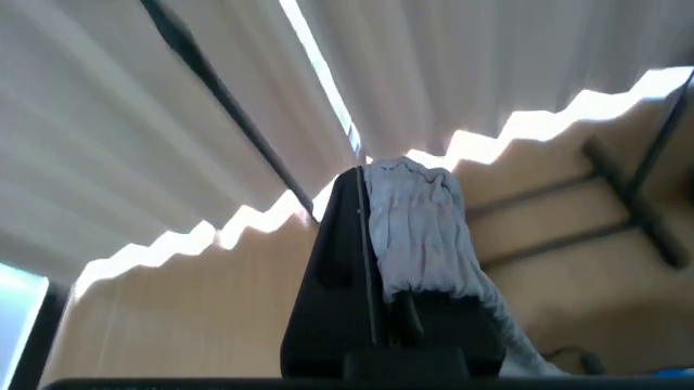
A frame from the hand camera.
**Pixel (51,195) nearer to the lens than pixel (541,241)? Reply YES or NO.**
NO.

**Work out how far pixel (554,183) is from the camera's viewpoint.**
38.8in.

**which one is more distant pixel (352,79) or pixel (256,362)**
Pixel (256,362).

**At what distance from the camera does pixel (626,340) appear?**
29.8in.

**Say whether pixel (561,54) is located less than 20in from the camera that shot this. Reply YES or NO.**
NO.

